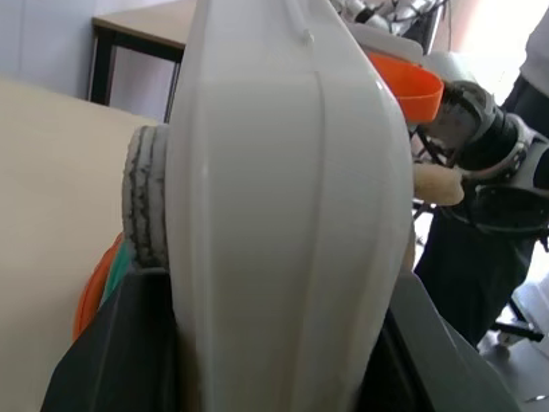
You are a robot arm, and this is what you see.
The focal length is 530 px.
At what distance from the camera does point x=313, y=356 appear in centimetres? 6.4
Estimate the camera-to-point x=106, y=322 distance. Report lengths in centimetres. 6.6
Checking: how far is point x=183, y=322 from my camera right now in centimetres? 6.4
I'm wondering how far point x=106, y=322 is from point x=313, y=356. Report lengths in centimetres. 2.6
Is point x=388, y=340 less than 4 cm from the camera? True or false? False
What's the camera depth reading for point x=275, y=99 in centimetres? 6.1
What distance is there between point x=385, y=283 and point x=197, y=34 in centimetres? 4.6
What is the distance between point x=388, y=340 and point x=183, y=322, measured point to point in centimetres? 2.5
